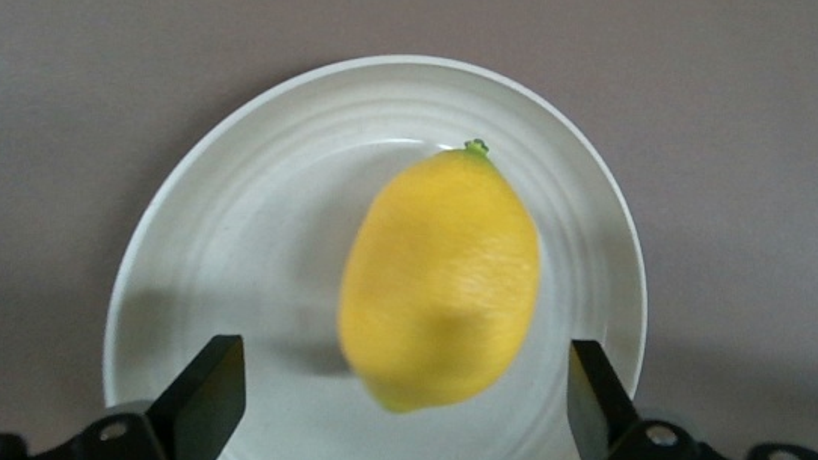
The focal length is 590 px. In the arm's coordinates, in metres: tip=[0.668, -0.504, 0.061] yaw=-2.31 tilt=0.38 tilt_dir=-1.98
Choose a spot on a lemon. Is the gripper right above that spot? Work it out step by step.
Lemon: at (441, 279)
Going straight down, the gripper lands at: (407, 370)
Offset right in the picture ≈ 0.007 m
Offset up in the picture ≈ 0.027 m
Picture right, in the arm's axes = (cos(yaw), sin(yaw)) = (cos(-2.31), sin(-2.31)) = (-0.674, -0.739)
Picture up, in the arm's axes = (-sin(yaw), cos(yaw)) = (0.739, -0.674)
Move = offset right · picture right + offset up · picture up = 0.007 · (-0.674, -0.739) + 0.027 · (0.739, -0.674) = (0.015, -0.023) m
Target = tip + move = (0.668, -0.504) + (0.015, -0.023) = (0.683, -0.527) m
Distance to move = √(0.015² + (-0.023)²) = 0.027 m
Lined up (within 0.02 m)? 0.027 ≥ 0.02, so no
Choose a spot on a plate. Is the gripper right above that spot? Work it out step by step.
Plate: at (243, 240)
Going straight down, the gripper lands at: (407, 370)
Offset right in the picture ≈ -0.042 m
Offset up in the picture ≈ 0.033 m
Picture right, in the arm's axes = (cos(yaw), sin(yaw)) = (cos(-2.31), sin(-2.31)) = (-0.674, -0.739)
Picture up, in the arm's axes = (-sin(yaw), cos(yaw)) = (0.739, -0.674)
Move = offset right · picture right + offset up · picture up = -0.042 · (-0.674, -0.739) + 0.033 · (0.739, -0.674) = (0.053, 0.009) m
Target = tip + move = (0.668, -0.504) + (0.053, 0.009) = (0.721, -0.495) m
Distance to move = √(0.053² + 0.009²) = 0.054 m
Lined up (within 0.02 m)? 0.054 ≥ 0.02, so no
